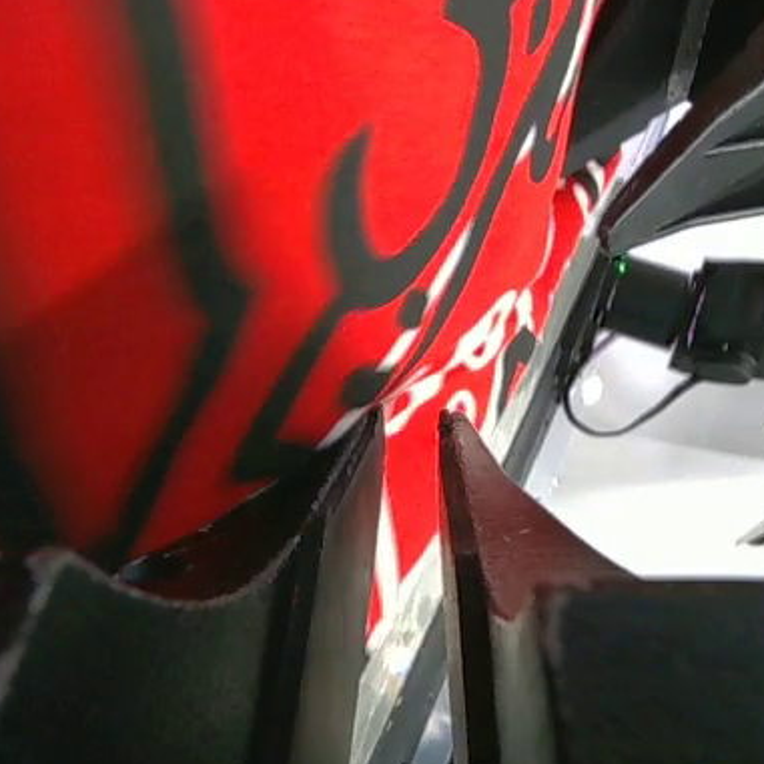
Lining my fingers up with the red cloth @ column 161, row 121 takes a sideways move of 2cm to the left.
The camera sees the red cloth at a depth of 8cm.
